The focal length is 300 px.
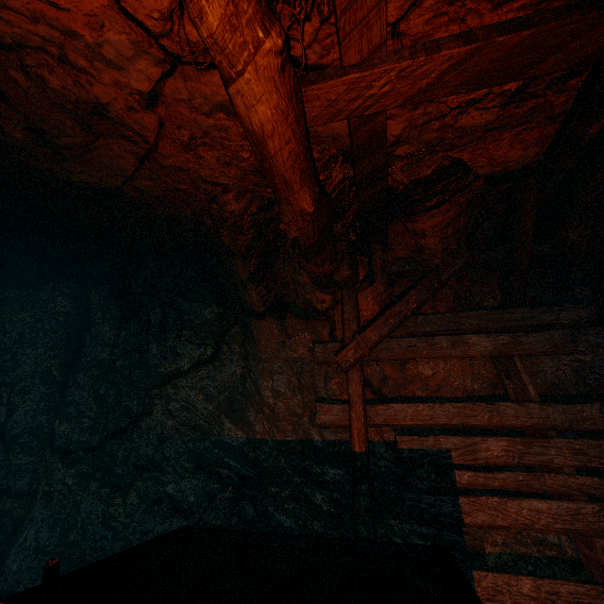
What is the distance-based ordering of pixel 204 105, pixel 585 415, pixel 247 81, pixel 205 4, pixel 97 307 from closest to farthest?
1. pixel 205 4
2. pixel 247 81
3. pixel 204 105
4. pixel 585 415
5. pixel 97 307

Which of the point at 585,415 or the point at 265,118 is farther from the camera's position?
the point at 585,415

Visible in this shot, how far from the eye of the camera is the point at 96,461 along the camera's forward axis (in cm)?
415

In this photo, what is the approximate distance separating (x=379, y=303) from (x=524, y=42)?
8.16ft

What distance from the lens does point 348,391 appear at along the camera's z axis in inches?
126

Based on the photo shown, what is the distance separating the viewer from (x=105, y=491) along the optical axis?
13.1ft

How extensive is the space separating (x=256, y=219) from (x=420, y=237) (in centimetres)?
190

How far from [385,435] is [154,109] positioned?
13.0ft

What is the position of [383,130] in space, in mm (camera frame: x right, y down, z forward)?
(628, -1318, 2324)

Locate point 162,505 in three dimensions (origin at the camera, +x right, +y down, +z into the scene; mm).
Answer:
(-1802, 2633, 3910)

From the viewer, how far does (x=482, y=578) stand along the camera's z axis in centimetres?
248

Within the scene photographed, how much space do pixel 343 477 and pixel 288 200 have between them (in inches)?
122

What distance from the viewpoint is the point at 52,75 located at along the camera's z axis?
2.34 metres

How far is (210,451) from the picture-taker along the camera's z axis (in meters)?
4.09

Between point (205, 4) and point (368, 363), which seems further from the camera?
point (368, 363)

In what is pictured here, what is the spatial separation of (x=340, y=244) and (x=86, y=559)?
4745 millimetres

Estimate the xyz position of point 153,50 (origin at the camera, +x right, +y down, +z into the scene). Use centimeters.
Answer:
(-106, -180, 216)

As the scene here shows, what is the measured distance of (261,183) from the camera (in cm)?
327

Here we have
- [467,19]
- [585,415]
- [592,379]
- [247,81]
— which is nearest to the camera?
[247,81]

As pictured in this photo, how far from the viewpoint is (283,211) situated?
255cm

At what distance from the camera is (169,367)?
4512 mm

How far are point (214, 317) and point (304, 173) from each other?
3.06 meters

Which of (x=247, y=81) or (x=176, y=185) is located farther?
(x=176, y=185)
